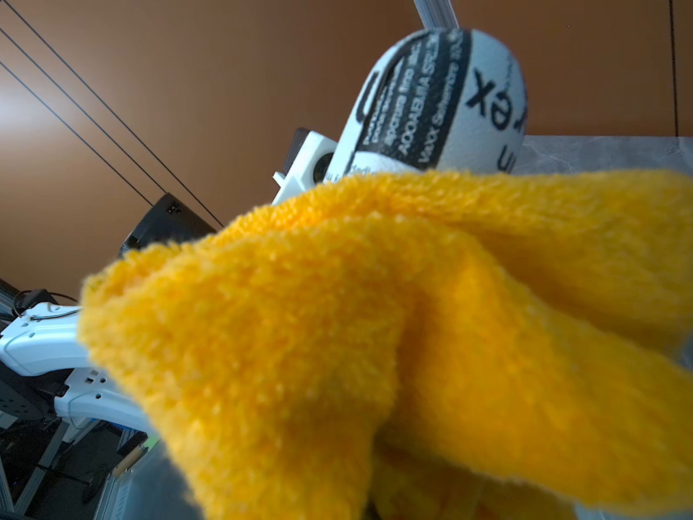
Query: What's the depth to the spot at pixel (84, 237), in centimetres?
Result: The camera is separated from the spot at pixel (84, 237) by 52.1 centimeters.
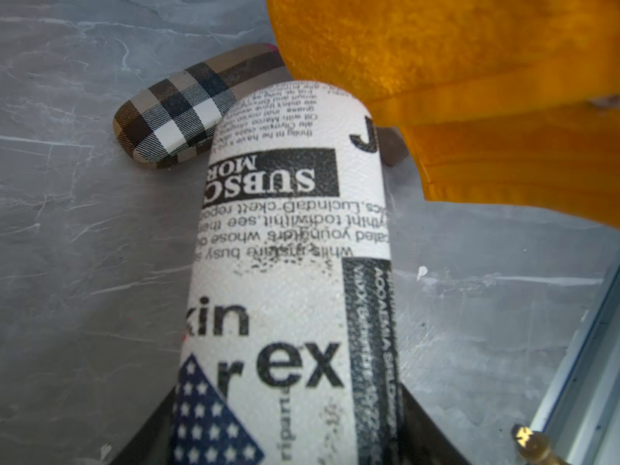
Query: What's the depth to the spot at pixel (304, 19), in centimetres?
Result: The camera is separated from the spot at pixel (304, 19) by 13.6 centimeters.
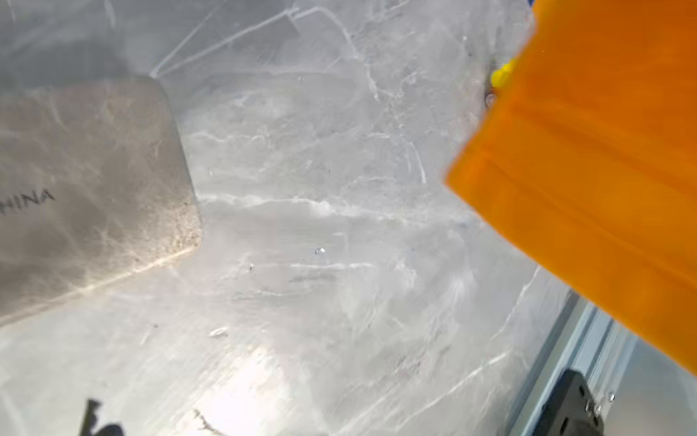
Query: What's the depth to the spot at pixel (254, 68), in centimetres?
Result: The camera is separated from the spot at pixel (254, 68) by 22.2 centimeters.
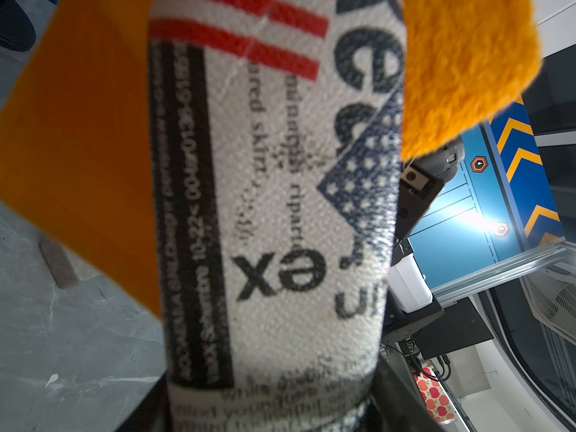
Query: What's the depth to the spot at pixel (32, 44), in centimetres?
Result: The camera is separated from the spot at pixel (32, 44) by 38.8 centimeters.
